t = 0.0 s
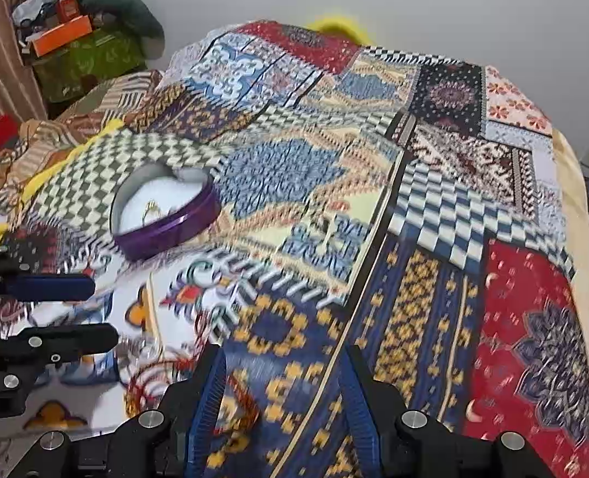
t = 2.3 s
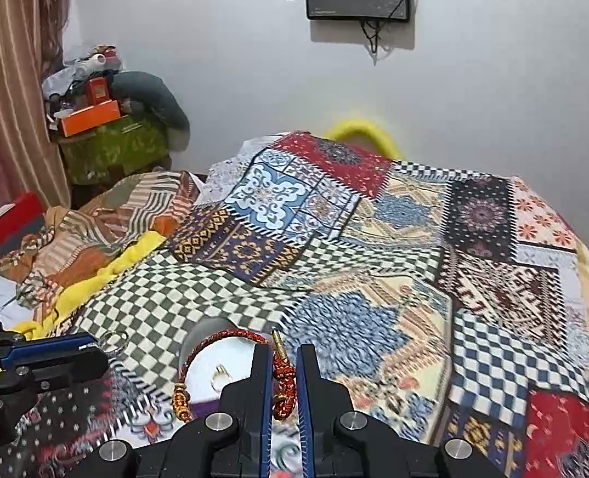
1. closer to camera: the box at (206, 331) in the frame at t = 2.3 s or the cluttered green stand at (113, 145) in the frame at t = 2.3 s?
box
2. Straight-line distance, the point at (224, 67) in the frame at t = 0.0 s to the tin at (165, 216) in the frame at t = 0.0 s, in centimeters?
41.0
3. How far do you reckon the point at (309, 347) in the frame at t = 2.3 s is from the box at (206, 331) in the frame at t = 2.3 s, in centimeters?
23.4
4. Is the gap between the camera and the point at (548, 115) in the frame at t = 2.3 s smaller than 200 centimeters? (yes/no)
Yes
